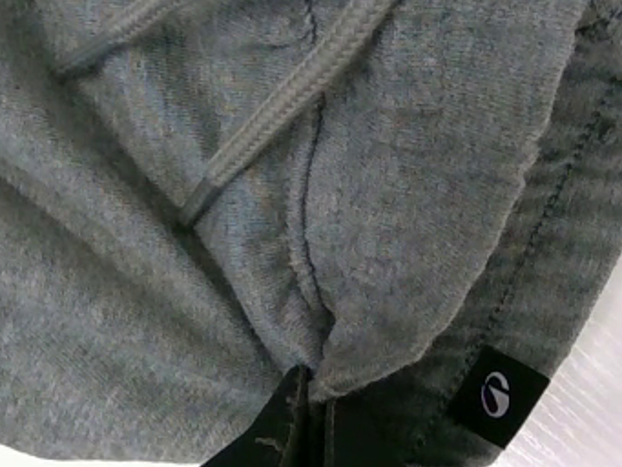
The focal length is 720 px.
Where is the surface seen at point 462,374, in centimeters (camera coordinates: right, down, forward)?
(3.2, 3.0, 14.8)

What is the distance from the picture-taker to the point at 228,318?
15.1cm

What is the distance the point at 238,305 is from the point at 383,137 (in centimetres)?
4.9

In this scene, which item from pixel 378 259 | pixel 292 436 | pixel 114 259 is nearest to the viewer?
pixel 292 436

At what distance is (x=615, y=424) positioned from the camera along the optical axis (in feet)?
0.548

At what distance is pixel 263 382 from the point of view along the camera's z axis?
15.3cm

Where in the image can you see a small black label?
(498, 396)

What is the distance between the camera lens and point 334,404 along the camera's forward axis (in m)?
0.121

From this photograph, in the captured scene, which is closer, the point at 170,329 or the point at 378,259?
the point at 378,259

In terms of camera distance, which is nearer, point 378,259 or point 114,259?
point 378,259

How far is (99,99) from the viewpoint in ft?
0.500

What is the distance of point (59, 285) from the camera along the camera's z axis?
149 mm

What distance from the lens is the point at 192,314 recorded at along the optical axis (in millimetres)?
153

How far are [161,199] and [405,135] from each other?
0.055 meters

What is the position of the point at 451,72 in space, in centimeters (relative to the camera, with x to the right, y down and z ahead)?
(2.4, -2.7, 12.3)

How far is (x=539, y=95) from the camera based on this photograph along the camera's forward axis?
0.120 meters
